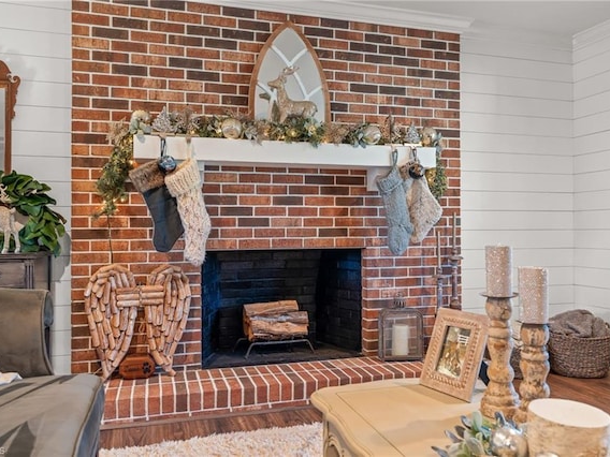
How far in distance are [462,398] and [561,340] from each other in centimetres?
220

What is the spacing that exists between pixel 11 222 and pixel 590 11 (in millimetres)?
3871

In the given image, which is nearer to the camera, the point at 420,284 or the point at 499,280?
the point at 499,280

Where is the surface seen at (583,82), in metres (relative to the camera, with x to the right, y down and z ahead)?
(2.19, -1.15, 3.71)

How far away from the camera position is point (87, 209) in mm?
2713

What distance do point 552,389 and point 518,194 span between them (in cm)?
148

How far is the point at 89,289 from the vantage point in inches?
101

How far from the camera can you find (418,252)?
10.8ft

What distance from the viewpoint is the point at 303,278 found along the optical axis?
133 inches

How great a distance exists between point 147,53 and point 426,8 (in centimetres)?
183

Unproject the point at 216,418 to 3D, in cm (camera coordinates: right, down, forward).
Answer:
(-47, 101, 250)

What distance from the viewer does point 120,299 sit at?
2.56 m

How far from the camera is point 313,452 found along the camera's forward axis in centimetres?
208

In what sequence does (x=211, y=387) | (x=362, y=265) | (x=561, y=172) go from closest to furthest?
(x=211, y=387) < (x=362, y=265) < (x=561, y=172)

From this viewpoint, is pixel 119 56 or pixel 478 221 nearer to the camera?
pixel 119 56

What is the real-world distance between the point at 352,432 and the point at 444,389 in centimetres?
41

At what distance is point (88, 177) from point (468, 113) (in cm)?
266

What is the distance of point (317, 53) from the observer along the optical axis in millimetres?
3092

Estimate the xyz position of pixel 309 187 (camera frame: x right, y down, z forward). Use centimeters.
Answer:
(3, -27, 310)

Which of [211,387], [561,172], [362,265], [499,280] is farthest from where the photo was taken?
[561,172]

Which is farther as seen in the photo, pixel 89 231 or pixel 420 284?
pixel 420 284

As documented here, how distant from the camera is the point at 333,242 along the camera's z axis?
3.14 metres

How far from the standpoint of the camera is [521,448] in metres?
0.98
